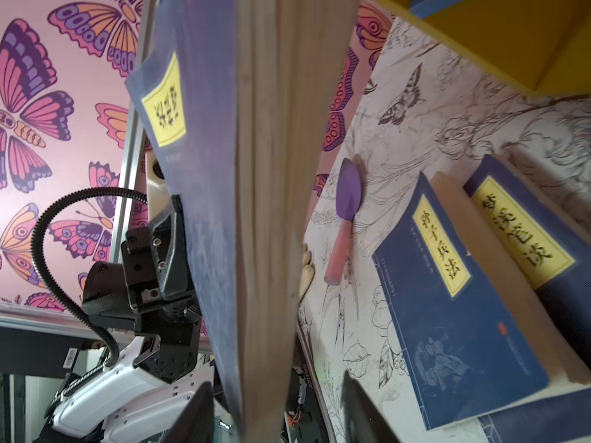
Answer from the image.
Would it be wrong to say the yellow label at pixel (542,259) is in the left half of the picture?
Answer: yes
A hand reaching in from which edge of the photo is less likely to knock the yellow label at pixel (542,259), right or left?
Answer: left
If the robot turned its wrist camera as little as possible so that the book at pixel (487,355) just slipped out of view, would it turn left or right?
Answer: left
